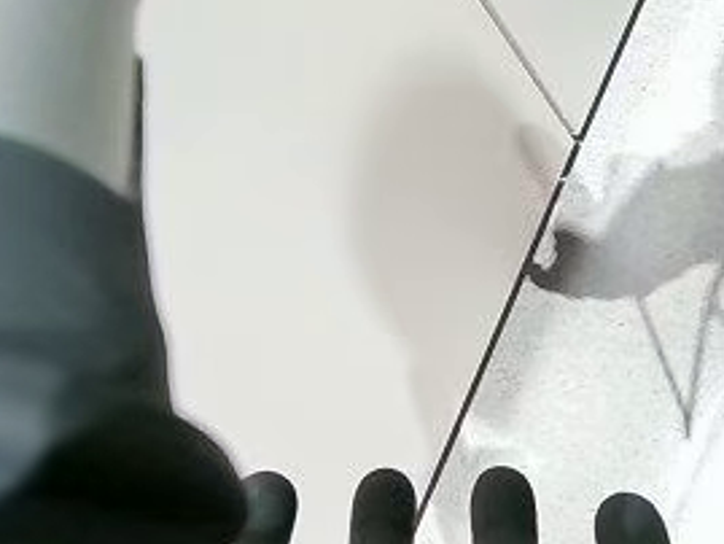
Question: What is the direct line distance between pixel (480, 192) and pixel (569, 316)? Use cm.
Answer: 21.0 cm.

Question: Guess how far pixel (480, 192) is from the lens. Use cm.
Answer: 46.5 cm.

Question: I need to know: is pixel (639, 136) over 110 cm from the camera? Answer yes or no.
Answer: No.

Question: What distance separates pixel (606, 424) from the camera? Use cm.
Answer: 61.9 cm.

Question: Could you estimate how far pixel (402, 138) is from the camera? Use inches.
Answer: 14.5 in.

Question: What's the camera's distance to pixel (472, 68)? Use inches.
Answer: 15.9 in.

